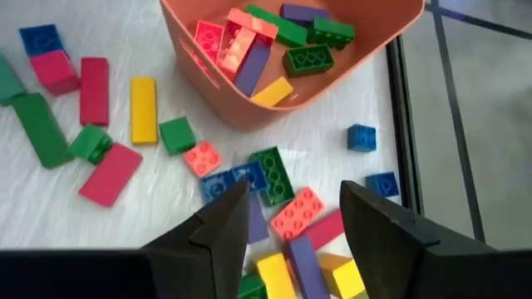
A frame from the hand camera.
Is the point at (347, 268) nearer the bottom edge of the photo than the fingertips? yes
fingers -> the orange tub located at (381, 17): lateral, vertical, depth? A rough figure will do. right by 135 mm, up by 92 mm, forward by 282 mm
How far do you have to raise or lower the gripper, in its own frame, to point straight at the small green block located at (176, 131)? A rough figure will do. down by 26 mm
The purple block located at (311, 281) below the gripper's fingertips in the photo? yes
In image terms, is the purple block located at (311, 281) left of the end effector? no
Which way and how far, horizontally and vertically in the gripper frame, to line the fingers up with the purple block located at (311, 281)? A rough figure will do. right by 35 mm, down by 164 mm
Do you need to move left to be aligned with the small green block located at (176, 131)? yes
